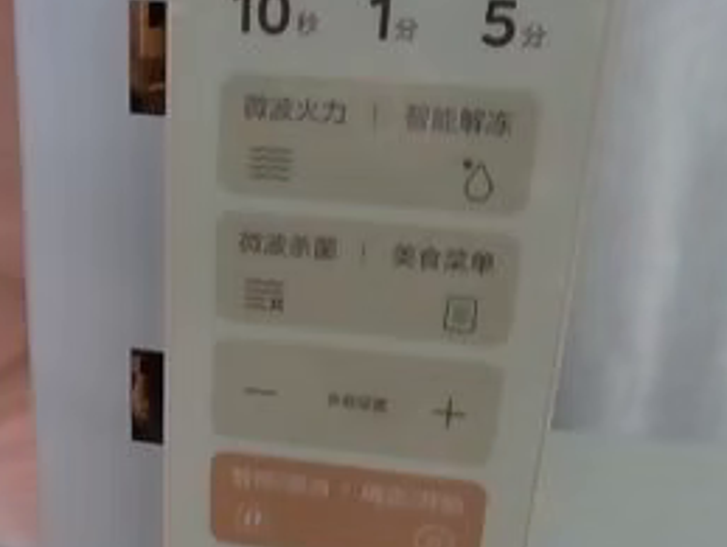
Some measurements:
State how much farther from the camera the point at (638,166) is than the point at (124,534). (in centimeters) 27.9 centimetres
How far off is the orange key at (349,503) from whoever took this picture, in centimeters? 23.3 centimetres
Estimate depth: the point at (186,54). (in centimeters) 20.9 centimetres
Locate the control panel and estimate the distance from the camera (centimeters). (388,281), 21.8 centimetres
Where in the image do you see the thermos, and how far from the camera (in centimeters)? I can't tell, because I don't see any thermos.
